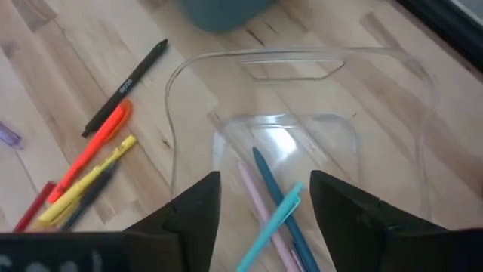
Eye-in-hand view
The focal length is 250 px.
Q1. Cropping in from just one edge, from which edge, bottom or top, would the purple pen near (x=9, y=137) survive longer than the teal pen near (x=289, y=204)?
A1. bottom

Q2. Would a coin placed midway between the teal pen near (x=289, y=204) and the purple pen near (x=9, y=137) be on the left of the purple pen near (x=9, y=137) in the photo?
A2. no

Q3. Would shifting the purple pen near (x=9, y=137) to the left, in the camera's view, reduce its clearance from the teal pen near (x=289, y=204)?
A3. no

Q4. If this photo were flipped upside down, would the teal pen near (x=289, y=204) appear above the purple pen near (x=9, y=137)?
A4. yes

